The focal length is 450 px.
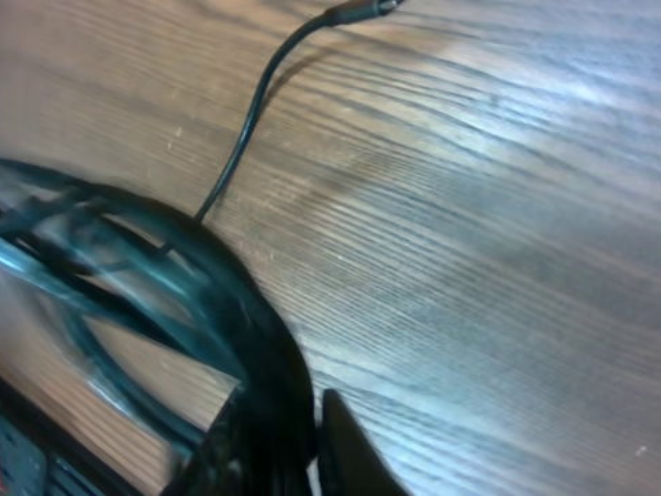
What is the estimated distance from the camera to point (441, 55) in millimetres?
205

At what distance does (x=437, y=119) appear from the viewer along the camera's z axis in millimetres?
211

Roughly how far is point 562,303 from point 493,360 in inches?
1.62

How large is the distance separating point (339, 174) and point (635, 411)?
170 mm

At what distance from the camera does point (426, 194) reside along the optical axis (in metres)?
0.219

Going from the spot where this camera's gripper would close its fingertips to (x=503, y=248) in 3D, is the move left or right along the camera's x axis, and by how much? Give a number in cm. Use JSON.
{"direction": "right", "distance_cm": 8.5}

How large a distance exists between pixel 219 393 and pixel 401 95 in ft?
0.710

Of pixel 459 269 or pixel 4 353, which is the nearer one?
pixel 459 269

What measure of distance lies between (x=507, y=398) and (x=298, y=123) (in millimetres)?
174

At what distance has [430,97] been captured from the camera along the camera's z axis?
21.0cm

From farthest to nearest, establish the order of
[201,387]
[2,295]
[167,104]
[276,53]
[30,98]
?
[2,295]
[30,98]
[201,387]
[167,104]
[276,53]

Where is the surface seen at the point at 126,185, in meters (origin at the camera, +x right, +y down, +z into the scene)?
(-0.141, -0.043, 0.299)

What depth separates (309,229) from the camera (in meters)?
0.247

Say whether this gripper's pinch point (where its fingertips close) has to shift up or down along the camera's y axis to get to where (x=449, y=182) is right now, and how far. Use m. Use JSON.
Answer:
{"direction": "up", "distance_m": 0.065}

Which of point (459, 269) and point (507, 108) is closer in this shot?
point (507, 108)

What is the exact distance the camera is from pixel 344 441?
6.9cm

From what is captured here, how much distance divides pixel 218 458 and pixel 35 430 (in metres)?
0.399

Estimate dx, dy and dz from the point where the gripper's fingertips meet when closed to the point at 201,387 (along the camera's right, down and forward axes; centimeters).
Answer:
(-8.1, 6.1, 20.5)

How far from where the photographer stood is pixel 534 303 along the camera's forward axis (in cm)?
20.8

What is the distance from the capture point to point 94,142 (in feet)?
0.999

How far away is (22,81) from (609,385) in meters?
0.422

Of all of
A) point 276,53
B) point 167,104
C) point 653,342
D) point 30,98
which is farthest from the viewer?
point 30,98

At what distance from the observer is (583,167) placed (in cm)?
19.1

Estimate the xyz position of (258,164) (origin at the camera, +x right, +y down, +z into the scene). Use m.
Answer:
(-0.042, -0.048, 0.254)

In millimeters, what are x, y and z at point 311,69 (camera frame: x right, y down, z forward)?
(-10, -93, 231)

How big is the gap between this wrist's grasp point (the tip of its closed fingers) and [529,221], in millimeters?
151
